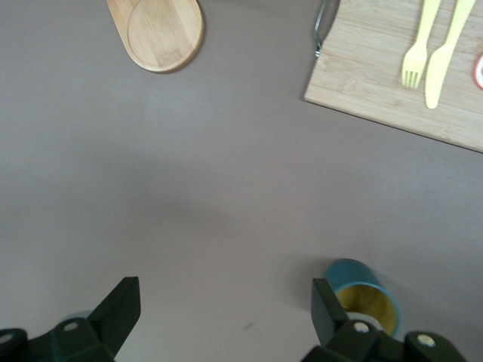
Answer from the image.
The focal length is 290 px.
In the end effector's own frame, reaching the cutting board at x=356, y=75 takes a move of 0.16 meters right, 0.19 meters up and 0.25 meters forward.
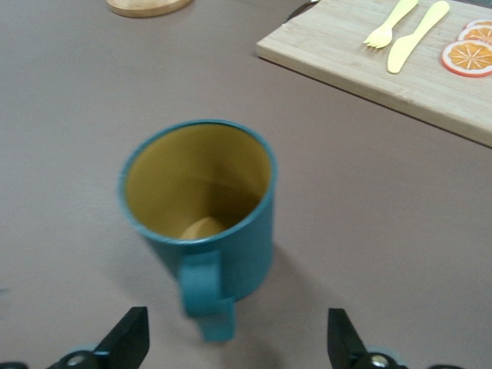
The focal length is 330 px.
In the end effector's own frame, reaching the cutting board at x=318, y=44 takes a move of 0.08 meters right, 0.23 meters up and 0.25 meters forward.
